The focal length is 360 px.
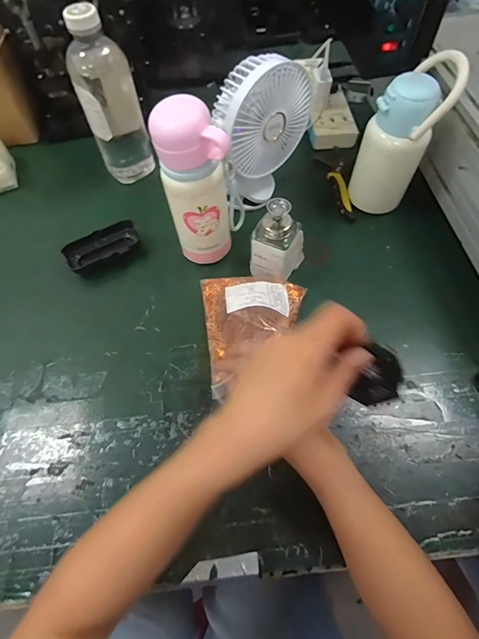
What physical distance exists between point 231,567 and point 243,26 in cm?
101.9

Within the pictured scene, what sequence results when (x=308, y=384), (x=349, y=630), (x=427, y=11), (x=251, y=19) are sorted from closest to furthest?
(x=308, y=384) < (x=427, y=11) < (x=251, y=19) < (x=349, y=630)

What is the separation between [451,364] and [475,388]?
0.115ft

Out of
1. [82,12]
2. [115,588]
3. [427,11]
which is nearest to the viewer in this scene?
[115,588]

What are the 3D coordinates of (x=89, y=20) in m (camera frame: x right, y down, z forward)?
(-0.183, -0.364, 0.425)

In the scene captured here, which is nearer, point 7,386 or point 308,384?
point 308,384

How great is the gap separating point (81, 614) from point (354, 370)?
271 millimetres

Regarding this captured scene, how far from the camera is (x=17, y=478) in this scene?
39.8 centimetres

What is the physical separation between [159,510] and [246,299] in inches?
9.35

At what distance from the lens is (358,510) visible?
33.8 centimetres

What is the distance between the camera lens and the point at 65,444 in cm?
41.2

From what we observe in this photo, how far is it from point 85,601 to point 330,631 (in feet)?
1.34

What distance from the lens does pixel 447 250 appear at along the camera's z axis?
51.4 cm

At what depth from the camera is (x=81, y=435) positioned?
1.374ft

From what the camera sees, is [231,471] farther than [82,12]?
No

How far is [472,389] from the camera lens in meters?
0.43

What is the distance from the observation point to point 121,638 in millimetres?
489

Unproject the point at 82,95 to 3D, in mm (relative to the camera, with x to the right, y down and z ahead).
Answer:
(-216, -310, 486)

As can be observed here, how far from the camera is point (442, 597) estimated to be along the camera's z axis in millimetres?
311

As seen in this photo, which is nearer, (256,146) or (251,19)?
(256,146)

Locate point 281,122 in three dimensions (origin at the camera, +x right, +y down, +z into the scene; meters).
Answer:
(0.055, -0.262, 0.475)

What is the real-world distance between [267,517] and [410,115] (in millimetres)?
486

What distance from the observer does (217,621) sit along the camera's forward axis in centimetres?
52.3
